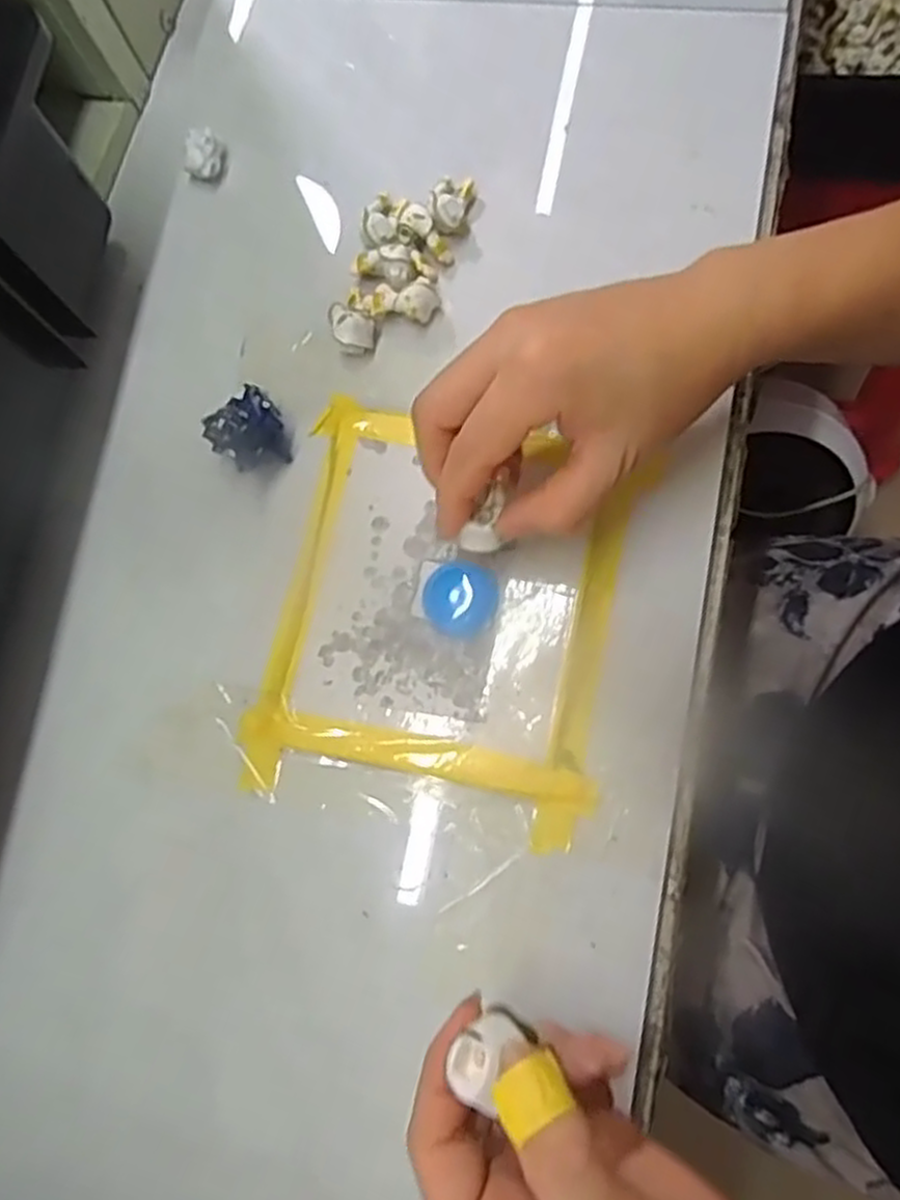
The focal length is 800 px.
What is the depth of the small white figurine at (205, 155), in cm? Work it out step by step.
Edges: (205, 127), (205, 183)
True span ≈ 2.7 cm
Apparent span = 183 − 127 = 56 px
Depth = focal length × true span ÷ apparent span = 800 × 2.7 ÷ 56 = 38.6 cm
